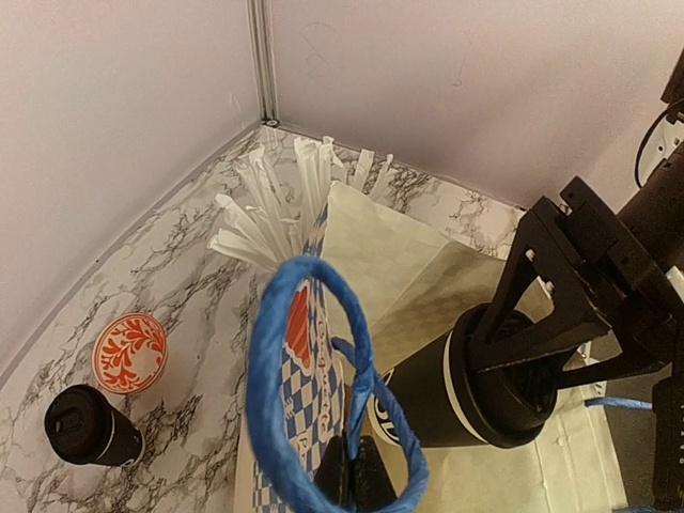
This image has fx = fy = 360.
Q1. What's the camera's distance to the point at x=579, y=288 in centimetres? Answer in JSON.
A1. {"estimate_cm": 11.7}

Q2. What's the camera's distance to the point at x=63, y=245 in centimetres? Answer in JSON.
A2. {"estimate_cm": 48.5}

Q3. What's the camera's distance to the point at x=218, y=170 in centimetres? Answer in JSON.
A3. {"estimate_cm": 69.8}

